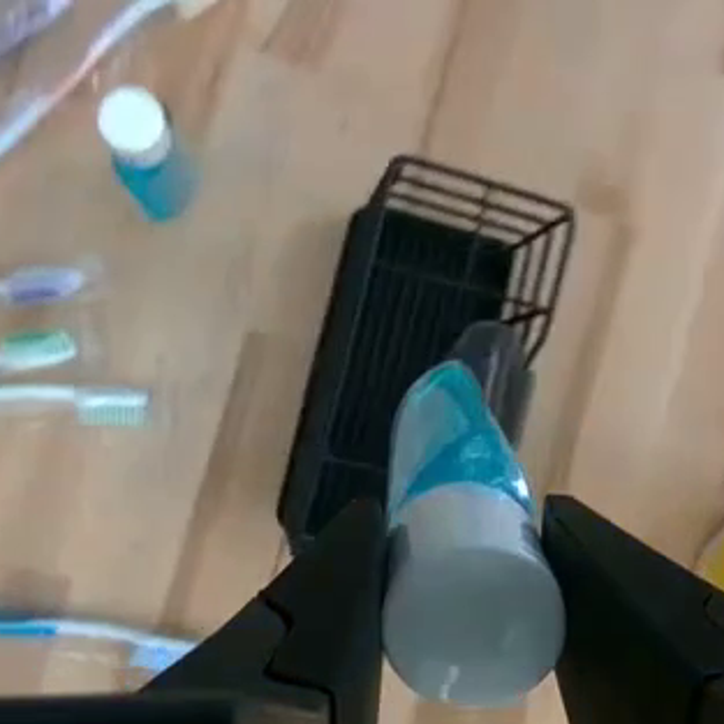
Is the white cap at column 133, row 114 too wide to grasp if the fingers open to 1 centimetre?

yep

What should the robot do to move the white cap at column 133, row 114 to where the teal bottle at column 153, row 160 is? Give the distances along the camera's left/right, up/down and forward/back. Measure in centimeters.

right by 0.2 centimetres, down by 1.1 centimetres, forward by 1.6 centimetres

